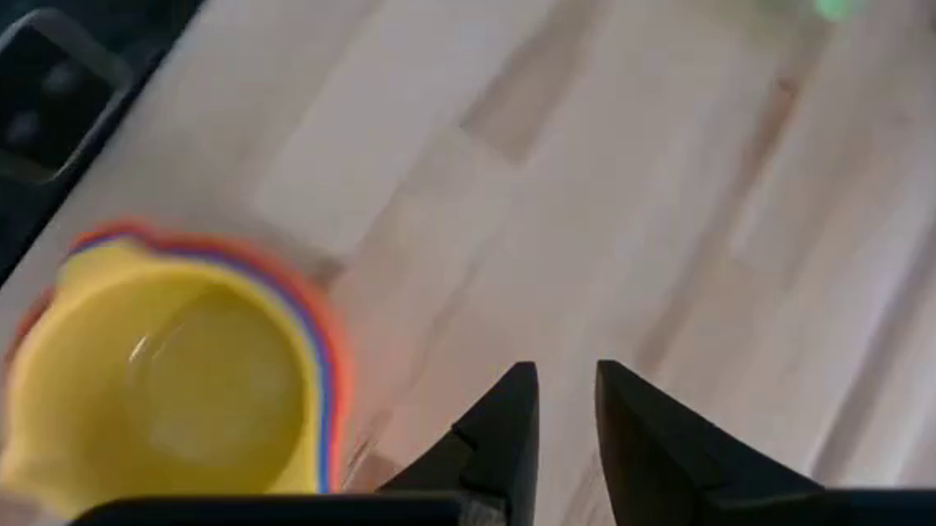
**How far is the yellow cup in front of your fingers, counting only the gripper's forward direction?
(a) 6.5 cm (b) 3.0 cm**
a

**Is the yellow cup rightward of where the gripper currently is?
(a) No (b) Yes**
a

